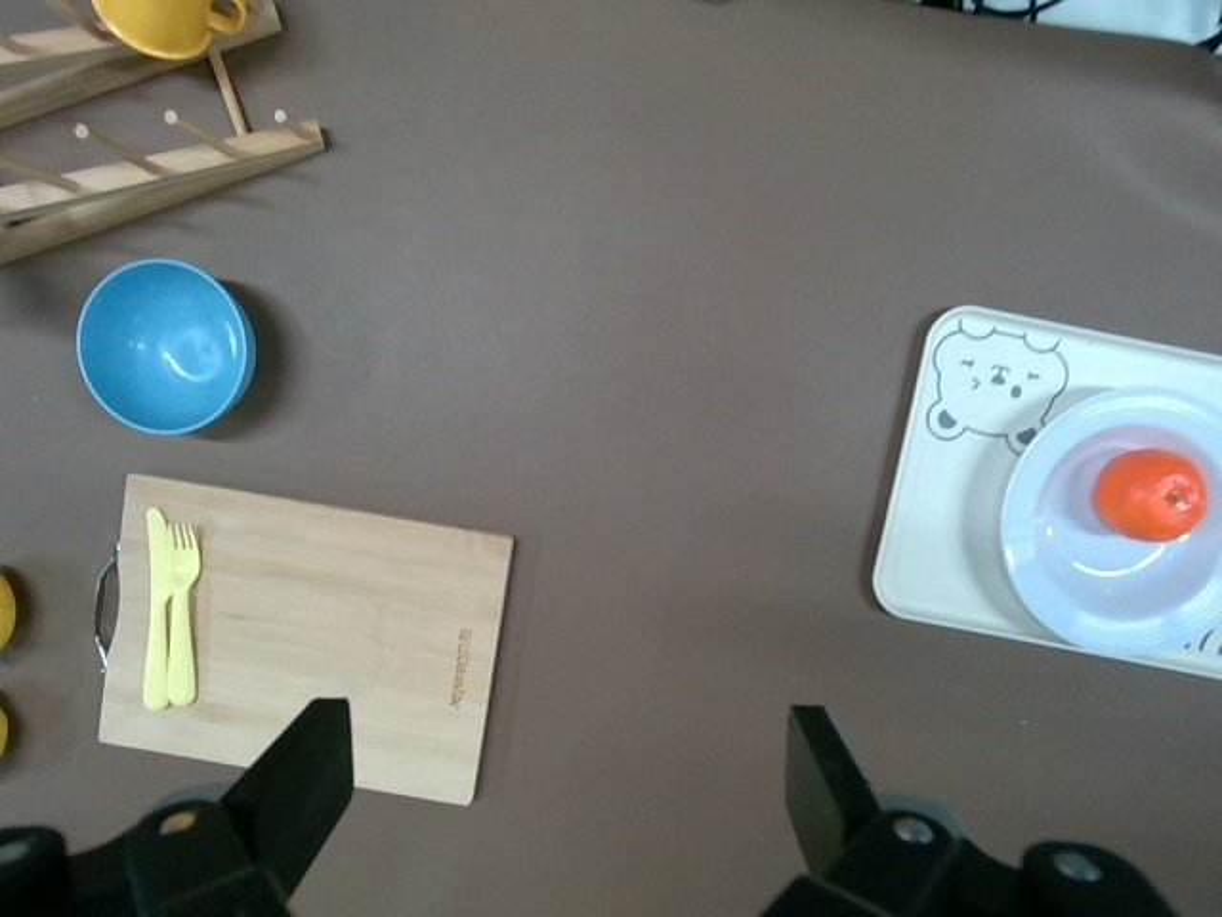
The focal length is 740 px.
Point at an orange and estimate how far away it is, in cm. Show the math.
Pixel: (1152, 497)
Edge pixels: (1151, 449), (1151, 539)
Size in pixels = 539 - 449 = 90 px
True size ~ 7.2 cm
Depth = focal length * true size / size in pixels = 740 * 7.2 / 90 = 59.2 cm
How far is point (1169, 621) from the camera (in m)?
0.63
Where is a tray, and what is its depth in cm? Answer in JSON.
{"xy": [999, 373], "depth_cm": 61.8}
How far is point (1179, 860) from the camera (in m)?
0.64
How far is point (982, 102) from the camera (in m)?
0.60
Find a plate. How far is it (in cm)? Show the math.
Pixel: (1114, 593)
Edge pixels: (1111, 392), (1111, 654)
Size in pixels = 654 - 392 = 262 px
True size ~ 22.3 cm
Depth = focal length * true size / size in pixels = 740 * 22.3 / 262 = 63.0 cm
